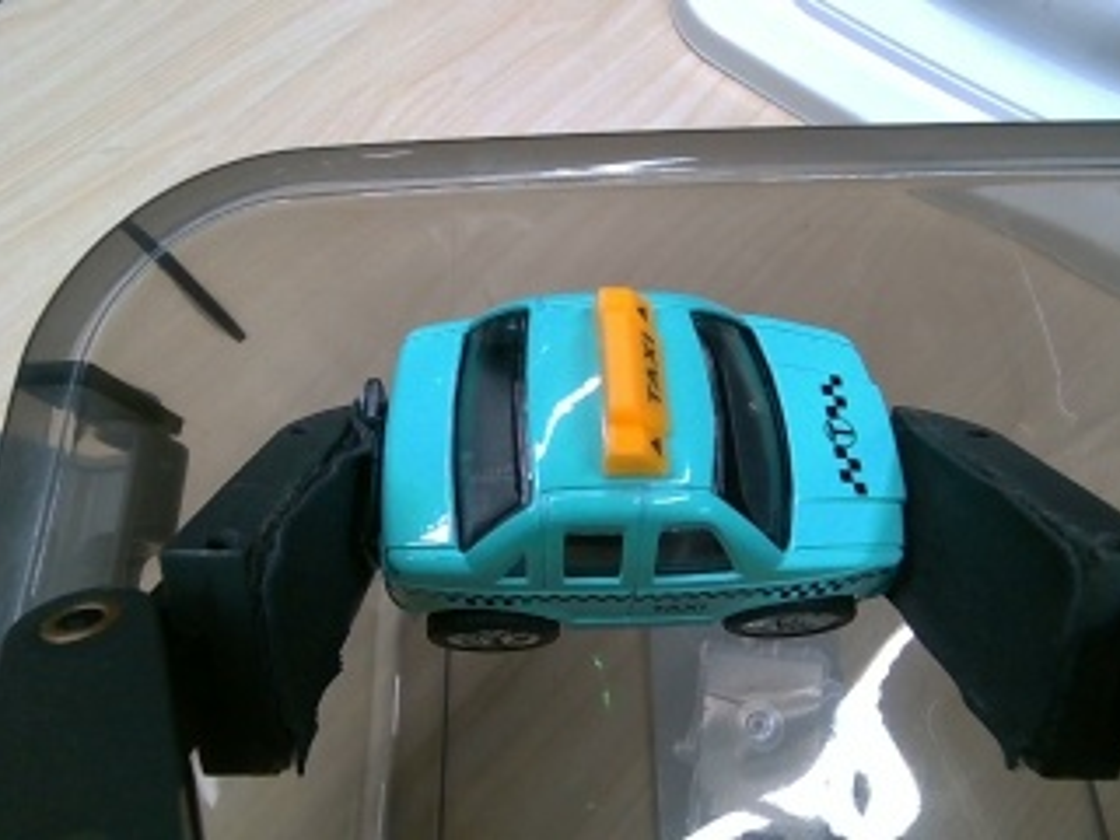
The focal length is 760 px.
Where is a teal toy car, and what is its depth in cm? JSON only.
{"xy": [642, 474], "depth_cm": 8.0}
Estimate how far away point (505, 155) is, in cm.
10.8
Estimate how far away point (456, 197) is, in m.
0.107
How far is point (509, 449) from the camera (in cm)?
8.5
